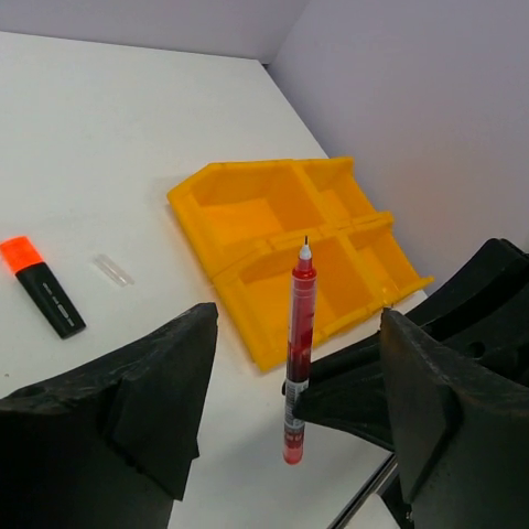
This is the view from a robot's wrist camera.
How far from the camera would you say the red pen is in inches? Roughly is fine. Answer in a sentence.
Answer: From where the picture was taken, the red pen is about 6 inches away.
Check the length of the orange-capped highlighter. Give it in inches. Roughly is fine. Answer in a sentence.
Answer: Physically, the orange-capped highlighter is about 4 inches in length.
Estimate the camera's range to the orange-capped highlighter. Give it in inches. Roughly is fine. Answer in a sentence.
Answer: Looking through the camera, the orange-capped highlighter is about 15 inches away.
